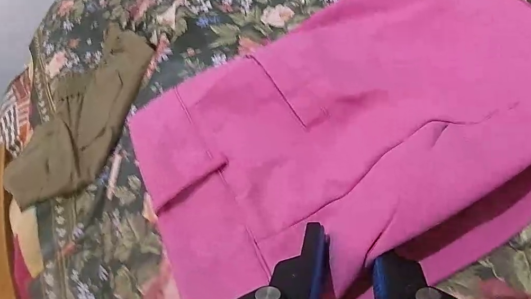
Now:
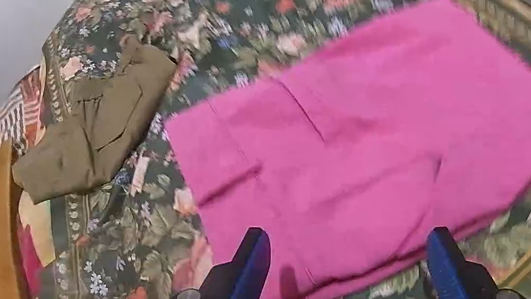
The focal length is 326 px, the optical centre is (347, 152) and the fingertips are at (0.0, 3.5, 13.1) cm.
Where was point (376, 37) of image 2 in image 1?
[372, 1]
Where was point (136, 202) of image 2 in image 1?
[111, 207]
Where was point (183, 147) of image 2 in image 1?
[143, 143]
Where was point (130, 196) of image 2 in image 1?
[108, 199]
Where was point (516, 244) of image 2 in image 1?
out of view
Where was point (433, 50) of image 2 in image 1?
[438, 11]
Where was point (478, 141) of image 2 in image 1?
[493, 111]
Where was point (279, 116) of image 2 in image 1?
[252, 99]
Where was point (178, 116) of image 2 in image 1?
[145, 107]
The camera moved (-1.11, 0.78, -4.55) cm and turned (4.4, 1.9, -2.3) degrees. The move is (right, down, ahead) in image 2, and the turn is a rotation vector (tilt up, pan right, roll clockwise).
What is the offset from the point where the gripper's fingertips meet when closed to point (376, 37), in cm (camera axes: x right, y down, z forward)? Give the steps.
Same point in image 1: (372, 1)
Lens distortion: too large to triangulate
Estimated depth ≈ 31.9 cm
Right of the camera ≈ 2.9 cm
Down from the camera ≈ -11.8 cm
From the fingertips = (right, down, depth) - fingertips = (2.9, -11.8, 31.9) - (0.0, 3.5, 13.1) = (2.9, -15.3, 18.8) cm
Between the fingers? no
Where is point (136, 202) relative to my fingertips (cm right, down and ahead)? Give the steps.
Same point in image 1: (111, 207)
Lens distortion: too large to triangulate
Estimated depth ≈ 26.3 cm
Right of the camera ≈ -20.3 cm
Down from the camera ≈ 4.8 cm
From the fingertips = (right, down, depth) - fingertips = (-20.3, 4.8, 26.3) - (0.0, 3.5, 13.1) = (-20.3, 1.3, 13.2) cm
Between the fingers? no
